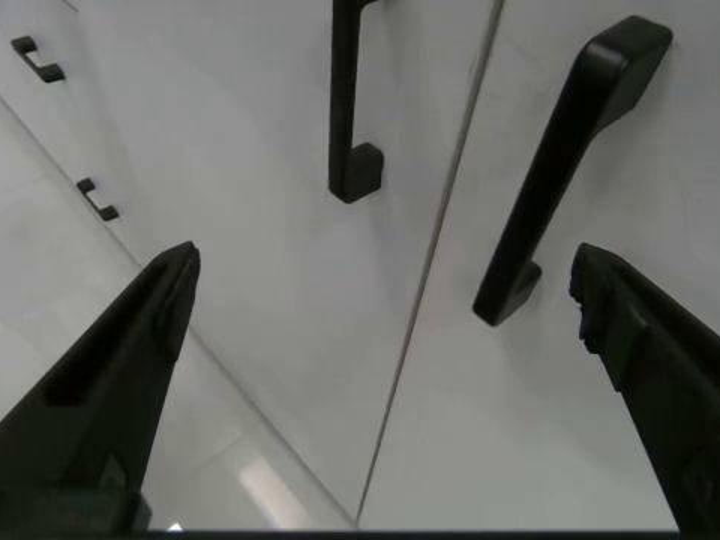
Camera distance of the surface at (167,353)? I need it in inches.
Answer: 4.1 in
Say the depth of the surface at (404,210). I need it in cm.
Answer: 20.2 cm
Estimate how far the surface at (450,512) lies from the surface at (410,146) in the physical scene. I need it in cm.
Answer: 25.8 cm
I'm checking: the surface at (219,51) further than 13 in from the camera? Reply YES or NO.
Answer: NO
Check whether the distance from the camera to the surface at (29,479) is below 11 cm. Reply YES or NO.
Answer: YES
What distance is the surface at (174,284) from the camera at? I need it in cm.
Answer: 10.8 cm
